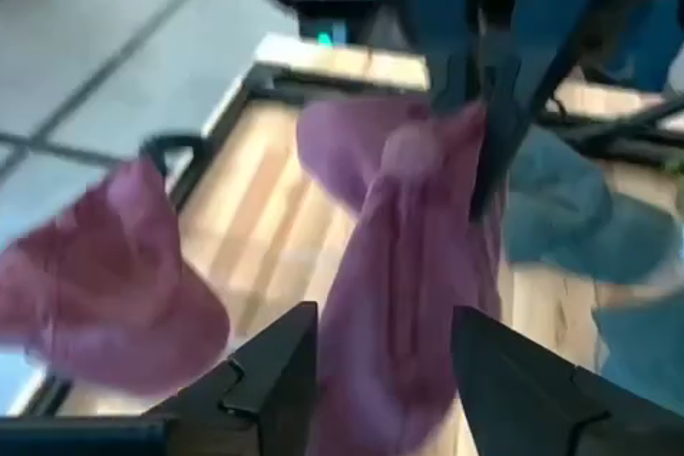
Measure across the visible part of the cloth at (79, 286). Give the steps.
Actual size ≈ 17.3 cm
Edges: (38, 228), (155, 393)
Apparent size = √((155 − 38)² + (393 − 228)²) = 202 px
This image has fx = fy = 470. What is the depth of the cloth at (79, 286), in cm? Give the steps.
Distance = focal length × actual size / apparent size = 470 × 17.3 / 202 = 40.3 cm
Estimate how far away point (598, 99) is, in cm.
76.4
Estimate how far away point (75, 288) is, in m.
0.363
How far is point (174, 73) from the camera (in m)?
2.351
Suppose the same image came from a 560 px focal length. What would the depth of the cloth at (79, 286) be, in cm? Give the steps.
Distance = focal length × actual size / apparent size = 560 × 17.3 / 202 = 48.0 cm
